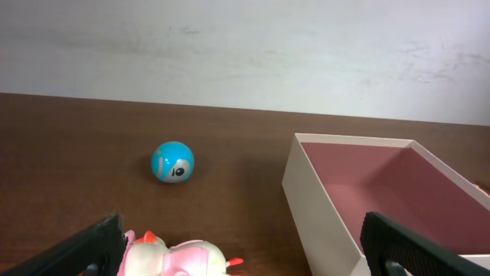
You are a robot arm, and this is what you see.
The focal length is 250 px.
1. A helper must lay a rope straight from the camera to one object. Which requires the longest rope, the blue ball or the pink-and-white duck toy?
The blue ball
2. Turn the image a quarter turn anticlockwise: which of the pink-and-white duck toy or the blue ball is then nearer the right-hand edge?
The pink-and-white duck toy
3. Suppose the image is rotated 180 degrees. Which of the pink-and-white duck toy or the blue ball would end up nearer the top edge?
The pink-and-white duck toy
